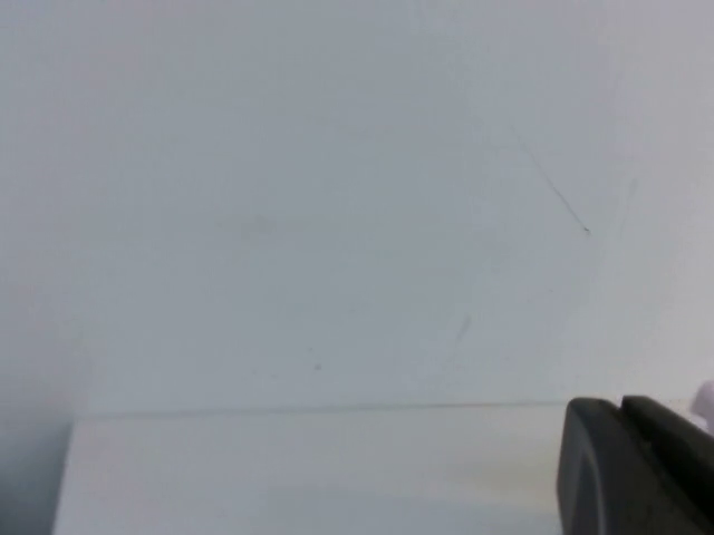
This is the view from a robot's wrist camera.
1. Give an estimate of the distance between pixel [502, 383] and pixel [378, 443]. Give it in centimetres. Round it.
I'd say 15 centimetres.
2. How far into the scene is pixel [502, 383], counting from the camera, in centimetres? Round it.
About 68 centimetres.
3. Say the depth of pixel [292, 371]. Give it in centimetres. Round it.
I'd say 62 centimetres.
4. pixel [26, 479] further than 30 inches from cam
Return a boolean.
false
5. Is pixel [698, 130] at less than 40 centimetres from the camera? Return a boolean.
false
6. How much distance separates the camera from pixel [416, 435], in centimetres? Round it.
Roughly 64 centimetres from the viewpoint.
